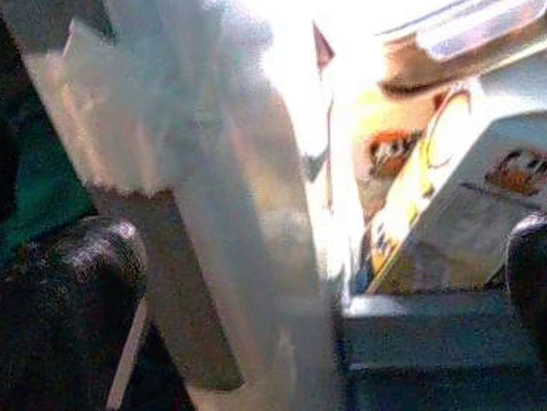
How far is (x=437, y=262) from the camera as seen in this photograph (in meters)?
0.377

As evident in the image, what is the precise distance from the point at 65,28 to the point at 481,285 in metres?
0.328

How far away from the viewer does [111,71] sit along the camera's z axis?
13.0cm

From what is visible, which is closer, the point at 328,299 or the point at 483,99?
the point at 483,99

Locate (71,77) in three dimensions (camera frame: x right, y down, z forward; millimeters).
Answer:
(-44, -28, 131)

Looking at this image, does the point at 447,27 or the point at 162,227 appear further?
the point at 447,27

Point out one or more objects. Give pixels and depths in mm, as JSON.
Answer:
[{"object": "white carton", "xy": [487, 190], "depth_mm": 331}]

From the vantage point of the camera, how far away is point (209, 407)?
0.226 metres

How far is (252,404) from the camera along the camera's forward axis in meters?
0.227

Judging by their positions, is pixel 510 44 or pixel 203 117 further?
pixel 510 44

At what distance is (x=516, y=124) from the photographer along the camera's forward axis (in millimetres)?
301

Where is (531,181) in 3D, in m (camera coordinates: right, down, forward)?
(0.142, -0.013, 0.322)

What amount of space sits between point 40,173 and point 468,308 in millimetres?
331

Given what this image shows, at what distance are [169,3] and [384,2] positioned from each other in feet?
0.605

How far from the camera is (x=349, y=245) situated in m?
0.419

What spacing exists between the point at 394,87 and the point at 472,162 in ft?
0.194

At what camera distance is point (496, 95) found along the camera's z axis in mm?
311

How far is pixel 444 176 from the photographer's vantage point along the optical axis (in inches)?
13.16
